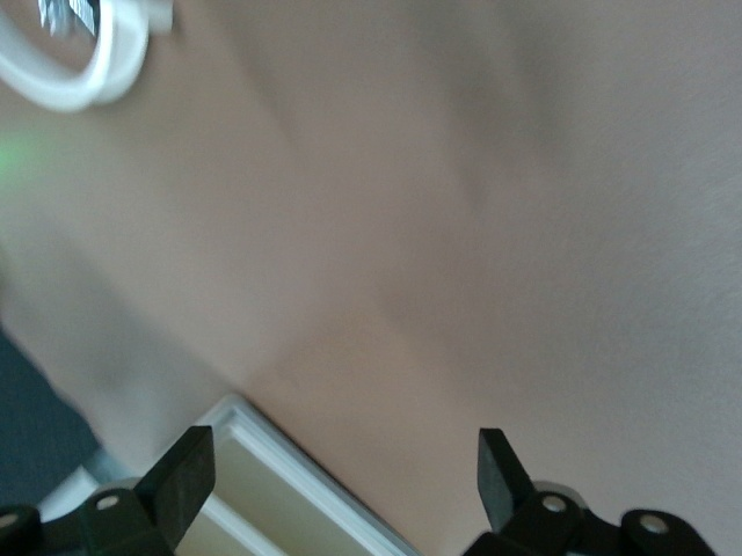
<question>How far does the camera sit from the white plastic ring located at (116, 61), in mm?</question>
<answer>253mm</answer>
